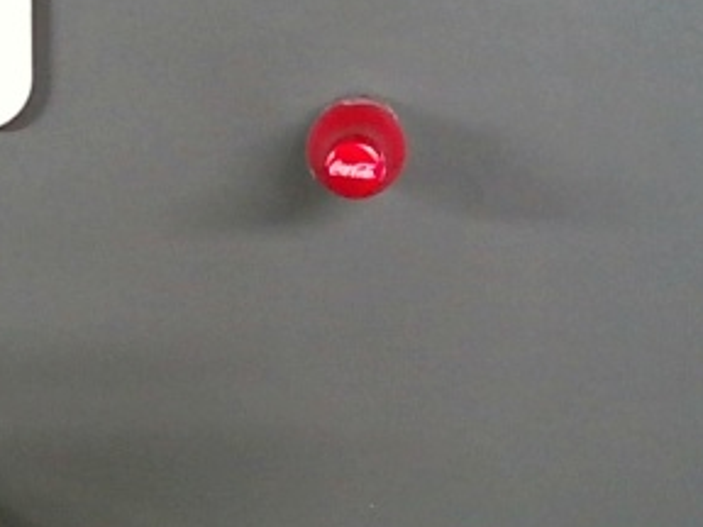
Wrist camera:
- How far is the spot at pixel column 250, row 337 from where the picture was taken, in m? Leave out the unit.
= 0.616
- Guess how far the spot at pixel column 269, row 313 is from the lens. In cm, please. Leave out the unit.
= 61.2
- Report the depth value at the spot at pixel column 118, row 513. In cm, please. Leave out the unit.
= 64.4
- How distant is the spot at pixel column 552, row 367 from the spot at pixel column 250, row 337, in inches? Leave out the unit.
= 7.8
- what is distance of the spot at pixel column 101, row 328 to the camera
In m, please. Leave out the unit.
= 0.616
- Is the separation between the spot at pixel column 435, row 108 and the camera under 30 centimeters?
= no
